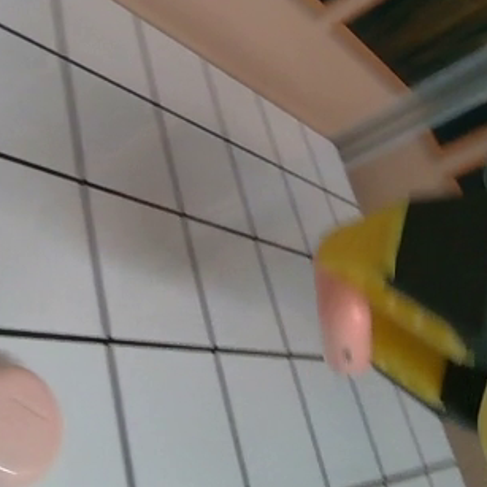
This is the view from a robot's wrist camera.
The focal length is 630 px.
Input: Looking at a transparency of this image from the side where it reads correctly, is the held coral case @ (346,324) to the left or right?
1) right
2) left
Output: 1
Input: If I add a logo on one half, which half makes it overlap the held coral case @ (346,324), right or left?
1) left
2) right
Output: 2
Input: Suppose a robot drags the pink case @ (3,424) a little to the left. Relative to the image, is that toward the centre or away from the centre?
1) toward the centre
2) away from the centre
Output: 2
